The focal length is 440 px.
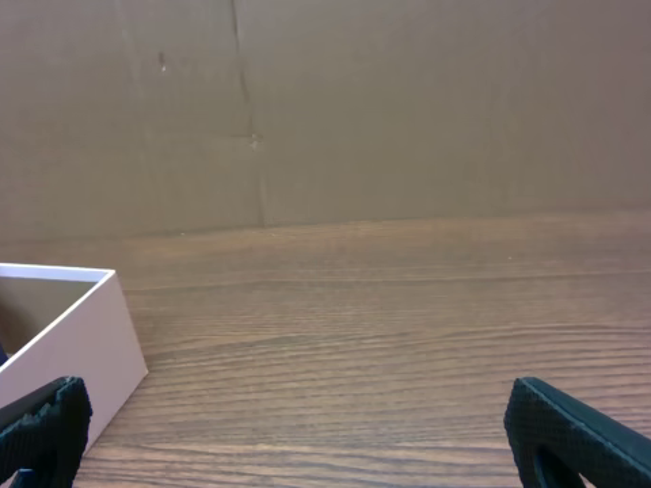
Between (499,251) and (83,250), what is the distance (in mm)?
565

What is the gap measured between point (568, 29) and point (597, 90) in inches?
3.35

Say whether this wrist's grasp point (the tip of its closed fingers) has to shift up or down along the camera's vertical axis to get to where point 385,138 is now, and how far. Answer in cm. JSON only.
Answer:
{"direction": "up", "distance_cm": 17.3}

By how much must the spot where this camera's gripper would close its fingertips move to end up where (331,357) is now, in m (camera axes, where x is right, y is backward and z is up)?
(0.012, -0.292, -0.064)

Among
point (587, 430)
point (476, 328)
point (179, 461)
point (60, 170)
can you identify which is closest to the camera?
point (587, 430)

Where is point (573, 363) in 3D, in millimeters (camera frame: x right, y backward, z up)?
(196, -365, -96)

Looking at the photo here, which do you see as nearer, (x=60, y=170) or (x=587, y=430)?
(x=587, y=430)

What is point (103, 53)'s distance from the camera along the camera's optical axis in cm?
53.0

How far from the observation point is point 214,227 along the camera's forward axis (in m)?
0.639

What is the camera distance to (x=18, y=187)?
0.608 m

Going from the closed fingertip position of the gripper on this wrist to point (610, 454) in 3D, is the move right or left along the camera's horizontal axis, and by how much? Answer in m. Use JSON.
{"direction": "right", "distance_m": 0.050}

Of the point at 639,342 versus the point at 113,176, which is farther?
the point at 113,176

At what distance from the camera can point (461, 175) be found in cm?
60.8

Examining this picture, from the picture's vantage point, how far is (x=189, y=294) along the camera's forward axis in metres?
0.489

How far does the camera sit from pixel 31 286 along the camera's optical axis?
354mm

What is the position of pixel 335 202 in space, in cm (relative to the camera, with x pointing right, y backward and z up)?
(1.3, -62.4, 5.8)

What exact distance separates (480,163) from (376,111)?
0.157m

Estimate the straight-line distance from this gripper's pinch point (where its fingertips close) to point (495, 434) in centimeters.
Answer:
26.4

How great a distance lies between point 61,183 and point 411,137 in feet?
1.627

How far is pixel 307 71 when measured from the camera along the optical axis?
0.546 m

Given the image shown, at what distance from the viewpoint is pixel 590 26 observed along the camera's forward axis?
1.737ft

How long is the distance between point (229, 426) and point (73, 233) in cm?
47.3

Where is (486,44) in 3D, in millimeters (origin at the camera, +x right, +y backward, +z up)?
(190, -536, 238)

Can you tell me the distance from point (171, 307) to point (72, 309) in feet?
0.600

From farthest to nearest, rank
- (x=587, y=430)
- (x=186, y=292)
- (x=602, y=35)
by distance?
(x=602, y=35) → (x=186, y=292) → (x=587, y=430)

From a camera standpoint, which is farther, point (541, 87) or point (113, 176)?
point (113, 176)

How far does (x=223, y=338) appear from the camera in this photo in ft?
1.369
